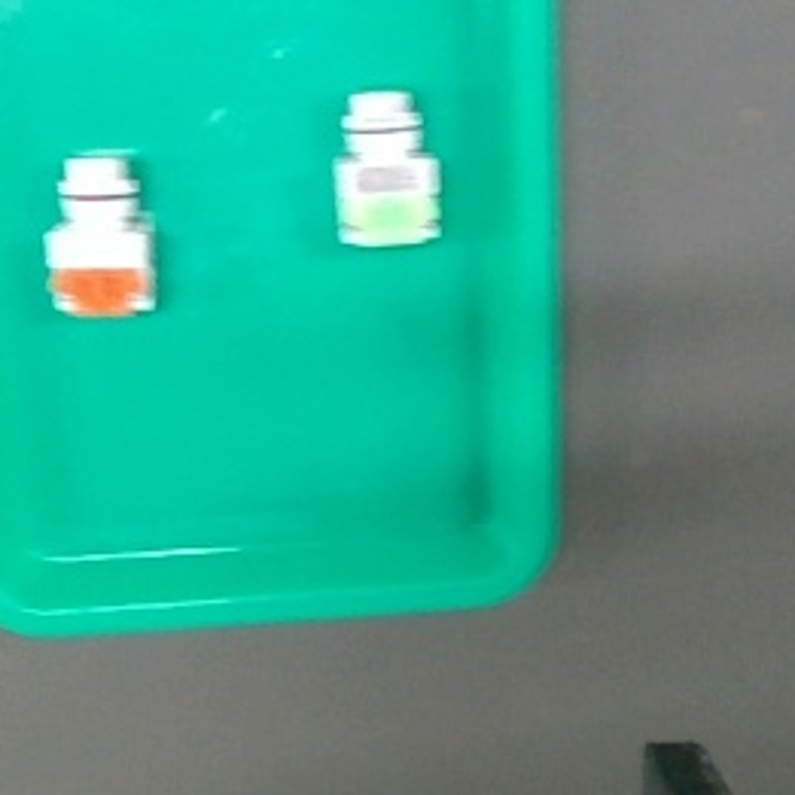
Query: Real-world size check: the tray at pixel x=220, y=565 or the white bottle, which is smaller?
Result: the white bottle
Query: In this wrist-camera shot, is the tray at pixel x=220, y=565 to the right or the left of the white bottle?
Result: left
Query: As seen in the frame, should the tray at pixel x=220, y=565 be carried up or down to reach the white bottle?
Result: up
